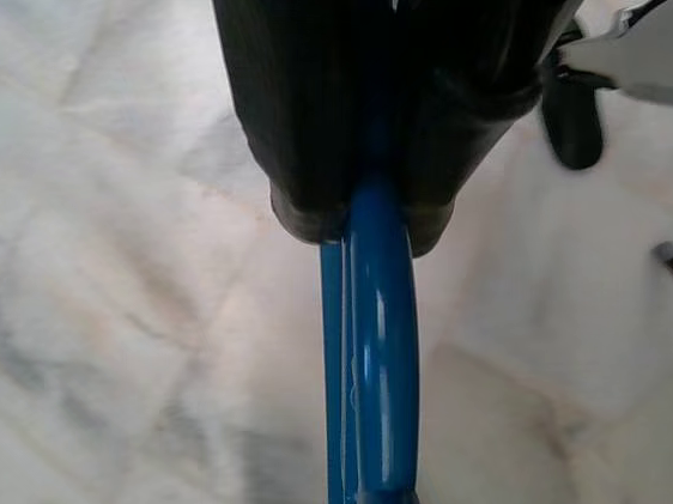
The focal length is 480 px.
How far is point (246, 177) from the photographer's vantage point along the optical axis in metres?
0.62

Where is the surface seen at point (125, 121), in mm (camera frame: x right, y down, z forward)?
(-273, -169, 633)

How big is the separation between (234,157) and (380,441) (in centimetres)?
59.4

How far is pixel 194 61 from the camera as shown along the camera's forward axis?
0.62 m

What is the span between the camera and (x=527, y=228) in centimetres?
58.8

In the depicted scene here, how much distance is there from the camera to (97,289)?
0.65 meters

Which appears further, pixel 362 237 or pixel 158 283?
pixel 158 283

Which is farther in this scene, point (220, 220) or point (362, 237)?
point (220, 220)

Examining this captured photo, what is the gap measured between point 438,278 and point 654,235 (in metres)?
0.27

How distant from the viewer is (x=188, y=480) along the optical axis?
640 mm

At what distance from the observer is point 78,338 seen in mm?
652

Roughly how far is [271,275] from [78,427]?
0.34 m

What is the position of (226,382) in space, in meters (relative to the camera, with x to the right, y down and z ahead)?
(-0.144, 0.172, 0.633)

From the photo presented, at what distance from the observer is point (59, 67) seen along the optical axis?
0.64 metres

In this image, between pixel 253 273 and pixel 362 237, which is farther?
pixel 253 273

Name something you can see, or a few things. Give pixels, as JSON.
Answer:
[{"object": "blue hanger", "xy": [375, 368]}]

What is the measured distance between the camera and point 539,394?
1.924 feet

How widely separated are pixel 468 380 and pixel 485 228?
0.19 m
